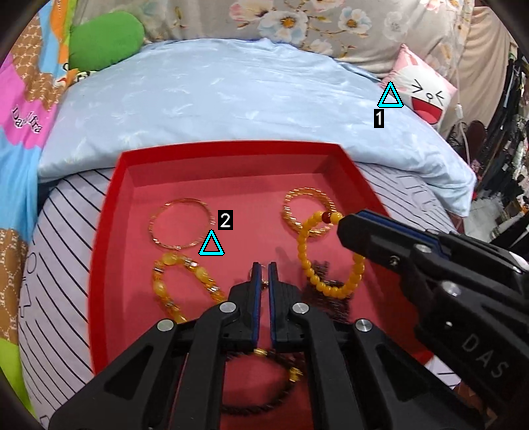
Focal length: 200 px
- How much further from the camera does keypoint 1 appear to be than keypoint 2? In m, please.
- 0.521 metres.
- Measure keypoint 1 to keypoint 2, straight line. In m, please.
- 1.016 metres.
